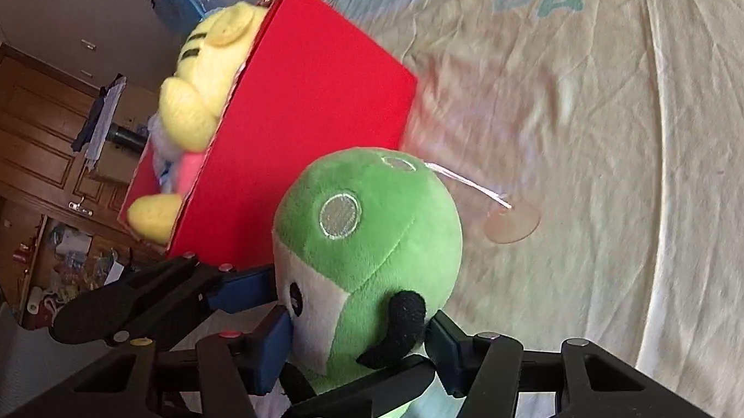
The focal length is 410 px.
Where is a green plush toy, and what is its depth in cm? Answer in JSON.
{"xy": [369, 255], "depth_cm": 10.4}
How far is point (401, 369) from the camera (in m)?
0.106
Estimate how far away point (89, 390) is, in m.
0.062
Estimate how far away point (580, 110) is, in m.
0.194
